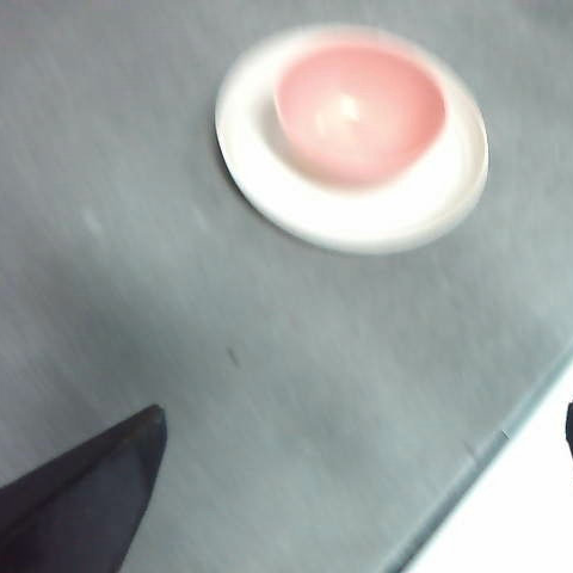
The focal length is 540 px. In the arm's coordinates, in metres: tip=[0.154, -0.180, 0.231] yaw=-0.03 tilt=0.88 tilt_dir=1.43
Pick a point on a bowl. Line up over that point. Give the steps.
Bowl: pixel (361, 106)
Spot straight below the gripper: (323, 522)
Gap right in the image ~ 0.018 m
Gap up in the image ~ 0.304 m
Image right, in the arm's axes = (cos(yaw), sin(yaw)) = (cos(-0.03), sin(-0.03)) = (1.000, -0.030)
Image up, in the arm's axes = (-sin(yaw), cos(yaw)) = (0.030, 1.000)
Move = gap right * image right + gap up * image up = 0.018 * (1.000, -0.030) + 0.304 * (0.030, 1.000) = (0.027, 0.303) m
Goal = tip + move = (0.154, -0.180) + (0.027, 0.303) = (0.181, 0.123) m
Length of the move = sqrt(0.027**2 + 0.303**2) = 0.304 m
Lined up already (within 0.02 m)? 0.304 >= 0.02, so no
